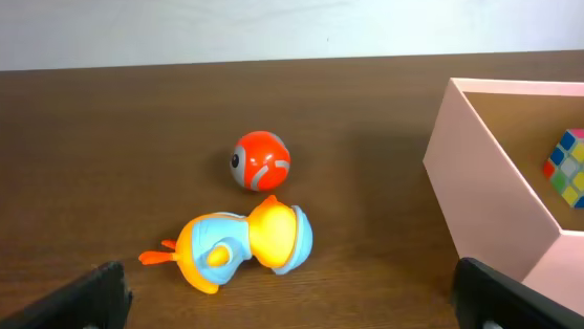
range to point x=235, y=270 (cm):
25.2
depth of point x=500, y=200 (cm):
22.4
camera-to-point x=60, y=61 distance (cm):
58.0
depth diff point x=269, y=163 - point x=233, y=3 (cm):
-24.0
